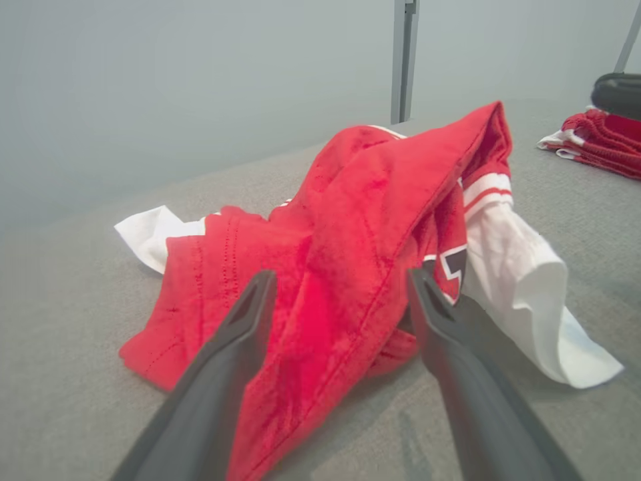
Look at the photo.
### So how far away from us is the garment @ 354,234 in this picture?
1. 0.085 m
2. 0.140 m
2

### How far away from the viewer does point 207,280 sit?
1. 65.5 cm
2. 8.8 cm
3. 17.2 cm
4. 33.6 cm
3

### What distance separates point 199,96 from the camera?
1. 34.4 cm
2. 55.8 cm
2

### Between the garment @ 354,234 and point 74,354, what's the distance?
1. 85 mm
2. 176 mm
2

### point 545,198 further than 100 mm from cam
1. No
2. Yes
2

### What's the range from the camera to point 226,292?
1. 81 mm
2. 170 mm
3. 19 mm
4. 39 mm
2

